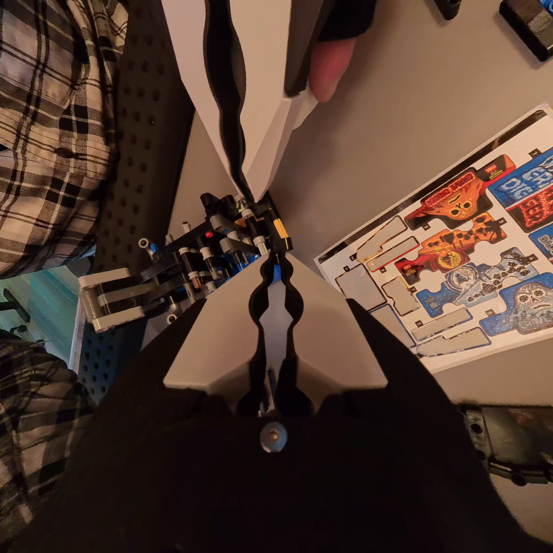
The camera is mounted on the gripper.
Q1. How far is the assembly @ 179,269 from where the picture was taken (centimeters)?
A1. 17.0 cm

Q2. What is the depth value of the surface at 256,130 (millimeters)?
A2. 106 mm

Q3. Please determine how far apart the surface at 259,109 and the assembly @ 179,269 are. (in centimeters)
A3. 11.6 cm

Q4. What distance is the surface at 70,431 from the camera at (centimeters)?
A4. 20.0 cm

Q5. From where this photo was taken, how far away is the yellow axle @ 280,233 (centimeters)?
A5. 15.0 cm

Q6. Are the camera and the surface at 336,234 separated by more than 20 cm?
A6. no

